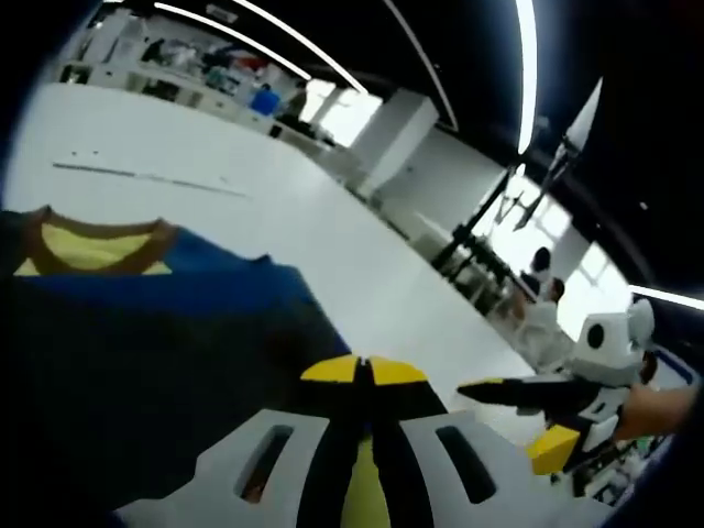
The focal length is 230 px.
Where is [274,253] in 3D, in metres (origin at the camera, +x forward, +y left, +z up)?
(0.213, 0.083, 0.005)

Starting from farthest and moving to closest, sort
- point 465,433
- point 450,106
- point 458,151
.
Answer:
point 458,151
point 450,106
point 465,433

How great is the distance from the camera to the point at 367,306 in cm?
23.9

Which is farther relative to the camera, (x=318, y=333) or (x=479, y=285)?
(x=479, y=285)

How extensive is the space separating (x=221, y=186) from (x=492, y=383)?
37.7cm

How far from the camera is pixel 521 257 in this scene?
11.595 feet

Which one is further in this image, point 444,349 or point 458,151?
point 458,151

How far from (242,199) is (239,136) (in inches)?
16.44

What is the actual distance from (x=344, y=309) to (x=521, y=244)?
14.603 ft

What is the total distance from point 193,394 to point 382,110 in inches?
191.55

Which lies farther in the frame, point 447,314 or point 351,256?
point 447,314

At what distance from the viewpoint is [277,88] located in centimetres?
450.6

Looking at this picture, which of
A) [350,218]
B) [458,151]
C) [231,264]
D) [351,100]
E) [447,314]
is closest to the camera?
[231,264]

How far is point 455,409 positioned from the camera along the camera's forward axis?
0.17 m

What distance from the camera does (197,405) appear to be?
6.7cm

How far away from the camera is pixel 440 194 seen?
429.3 cm

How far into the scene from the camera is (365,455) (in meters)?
0.10

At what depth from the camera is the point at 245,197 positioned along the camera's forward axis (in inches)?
10.49

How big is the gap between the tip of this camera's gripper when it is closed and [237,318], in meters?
0.07

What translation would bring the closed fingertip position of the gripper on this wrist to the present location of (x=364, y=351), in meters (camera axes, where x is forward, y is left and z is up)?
(0.053, -0.005, -0.024)

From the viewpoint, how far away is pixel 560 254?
320.2cm

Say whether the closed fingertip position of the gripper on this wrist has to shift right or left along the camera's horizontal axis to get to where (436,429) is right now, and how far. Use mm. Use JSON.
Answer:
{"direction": "right", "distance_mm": 24}

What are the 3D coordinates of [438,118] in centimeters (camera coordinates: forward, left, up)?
(420.4, -165.4, 301.9)

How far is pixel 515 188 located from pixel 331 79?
16.859ft

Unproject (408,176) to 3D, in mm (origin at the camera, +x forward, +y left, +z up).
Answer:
(4590, -975, 1697)

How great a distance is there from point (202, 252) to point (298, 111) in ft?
15.64

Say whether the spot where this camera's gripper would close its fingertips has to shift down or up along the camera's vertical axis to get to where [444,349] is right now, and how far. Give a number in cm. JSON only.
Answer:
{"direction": "down", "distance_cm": 6.0}
